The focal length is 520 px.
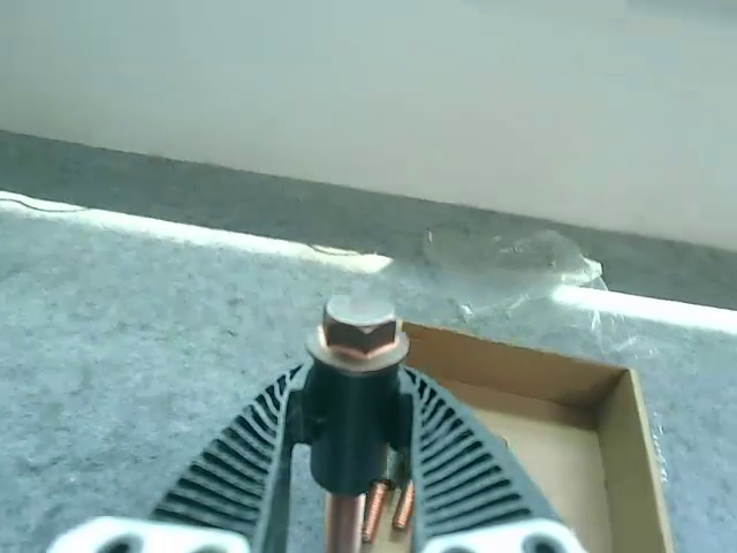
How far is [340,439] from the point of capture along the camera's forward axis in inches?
4.49

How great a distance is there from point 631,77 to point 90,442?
0.453 metres

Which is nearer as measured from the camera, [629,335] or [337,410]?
[337,410]

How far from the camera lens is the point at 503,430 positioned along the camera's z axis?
0.329 metres

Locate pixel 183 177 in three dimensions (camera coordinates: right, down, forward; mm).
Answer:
(-189, -95, 497)

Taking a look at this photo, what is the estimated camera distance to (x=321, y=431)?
115 mm

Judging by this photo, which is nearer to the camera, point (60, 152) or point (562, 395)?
point (562, 395)

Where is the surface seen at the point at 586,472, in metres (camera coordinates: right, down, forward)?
(0.123, 0.118, 0.314)

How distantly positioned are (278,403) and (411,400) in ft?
0.093

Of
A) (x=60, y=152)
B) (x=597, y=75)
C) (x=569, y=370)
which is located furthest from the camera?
(x=60, y=152)

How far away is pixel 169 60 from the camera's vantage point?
458 millimetres

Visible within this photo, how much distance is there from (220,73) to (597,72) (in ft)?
1.034

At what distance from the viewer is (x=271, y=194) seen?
49.4 centimetres

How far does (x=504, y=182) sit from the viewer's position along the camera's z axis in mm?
489

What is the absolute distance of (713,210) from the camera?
0.476 metres

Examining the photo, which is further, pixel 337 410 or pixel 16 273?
pixel 16 273

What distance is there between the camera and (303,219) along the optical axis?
470 millimetres

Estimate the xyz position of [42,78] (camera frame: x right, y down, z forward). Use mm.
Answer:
(-319, -186, 486)

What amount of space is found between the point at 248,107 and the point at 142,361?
0.829 feet

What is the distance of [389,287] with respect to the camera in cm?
41.7

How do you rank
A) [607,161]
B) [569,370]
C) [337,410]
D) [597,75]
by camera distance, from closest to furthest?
[337,410] < [569,370] < [597,75] < [607,161]

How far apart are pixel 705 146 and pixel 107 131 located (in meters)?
0.548

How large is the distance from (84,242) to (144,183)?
91 millimetres
